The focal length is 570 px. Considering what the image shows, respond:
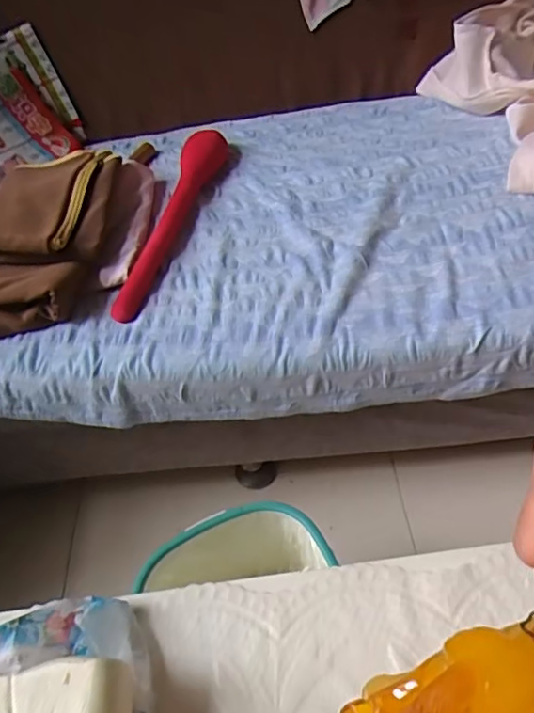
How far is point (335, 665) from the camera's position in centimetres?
37.9

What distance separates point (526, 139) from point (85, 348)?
78.2 cm

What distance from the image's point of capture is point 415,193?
0.950 m

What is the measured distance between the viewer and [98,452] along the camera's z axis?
956mm

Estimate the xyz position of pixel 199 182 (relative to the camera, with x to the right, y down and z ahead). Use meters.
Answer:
(-0.126, -0.326, 1.057)

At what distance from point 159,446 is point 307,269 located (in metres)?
0.390

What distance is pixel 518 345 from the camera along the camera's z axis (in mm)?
742

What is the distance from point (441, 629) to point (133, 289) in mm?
630

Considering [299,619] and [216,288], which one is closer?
[299,619]

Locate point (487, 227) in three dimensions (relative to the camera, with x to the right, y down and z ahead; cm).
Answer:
(33.8, -19.8, 86.7)

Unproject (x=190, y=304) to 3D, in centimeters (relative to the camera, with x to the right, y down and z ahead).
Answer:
(-11.3, -7.7, 83.7)

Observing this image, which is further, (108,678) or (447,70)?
(447,70)

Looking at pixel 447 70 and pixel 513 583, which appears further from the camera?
pixel 447 70

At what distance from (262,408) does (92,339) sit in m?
0.265

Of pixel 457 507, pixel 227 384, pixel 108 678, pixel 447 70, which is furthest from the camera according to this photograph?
pixel 447 70

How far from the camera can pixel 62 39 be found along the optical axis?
1411mm

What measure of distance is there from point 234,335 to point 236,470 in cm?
36.0

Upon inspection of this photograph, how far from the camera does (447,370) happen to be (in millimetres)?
769

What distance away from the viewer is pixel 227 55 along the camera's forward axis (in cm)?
136.8

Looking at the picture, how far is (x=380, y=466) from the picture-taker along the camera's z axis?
104.9 centimetres

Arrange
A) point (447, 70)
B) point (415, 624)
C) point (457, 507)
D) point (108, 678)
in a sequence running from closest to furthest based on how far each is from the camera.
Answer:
point (108, 678) → point (415, 624) → point (457, 507) → point (447, 70)

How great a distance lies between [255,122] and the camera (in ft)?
3.857

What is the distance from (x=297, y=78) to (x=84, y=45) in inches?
21.84
